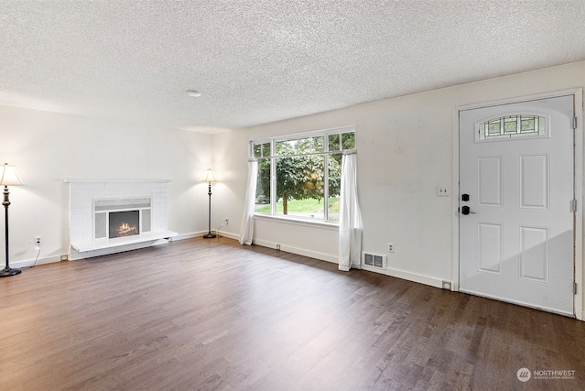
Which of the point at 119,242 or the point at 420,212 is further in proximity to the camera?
the point at 119,242

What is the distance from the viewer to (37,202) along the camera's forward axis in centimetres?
430

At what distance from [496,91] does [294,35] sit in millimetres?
2417

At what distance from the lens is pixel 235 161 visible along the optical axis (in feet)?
20.0

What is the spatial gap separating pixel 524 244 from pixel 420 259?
1078mm

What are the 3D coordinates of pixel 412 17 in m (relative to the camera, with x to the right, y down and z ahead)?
(0.85, -1.25, 1.91)

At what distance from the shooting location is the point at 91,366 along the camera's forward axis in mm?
1940

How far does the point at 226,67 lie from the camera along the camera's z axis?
272 centimetres

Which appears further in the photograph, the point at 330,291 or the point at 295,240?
the point at 295,240

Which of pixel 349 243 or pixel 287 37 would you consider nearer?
pixel 287 37

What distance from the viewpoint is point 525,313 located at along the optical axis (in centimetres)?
272

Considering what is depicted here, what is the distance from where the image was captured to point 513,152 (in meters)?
2.91

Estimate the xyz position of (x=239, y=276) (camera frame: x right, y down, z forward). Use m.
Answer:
(-0.75, 1.14, 3.81)

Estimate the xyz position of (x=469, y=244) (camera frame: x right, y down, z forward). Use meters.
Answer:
(2.09, 0.58, 3.20)

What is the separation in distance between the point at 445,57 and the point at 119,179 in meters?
5.44

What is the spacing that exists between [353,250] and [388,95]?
7.45ft

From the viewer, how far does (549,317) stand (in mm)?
2644

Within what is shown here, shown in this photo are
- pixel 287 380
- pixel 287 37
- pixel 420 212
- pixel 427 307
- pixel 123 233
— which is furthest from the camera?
pixel 123 233

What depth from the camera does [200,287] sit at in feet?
11.1

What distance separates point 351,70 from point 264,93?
122 cm

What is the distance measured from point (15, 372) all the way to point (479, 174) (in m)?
4.50

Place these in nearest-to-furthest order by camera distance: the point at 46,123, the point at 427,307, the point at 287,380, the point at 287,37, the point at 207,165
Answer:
the point at 287,380, the point at 287,37, the point at 427,307, the point at 46,123, the point at 207,165

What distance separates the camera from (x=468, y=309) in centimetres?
281
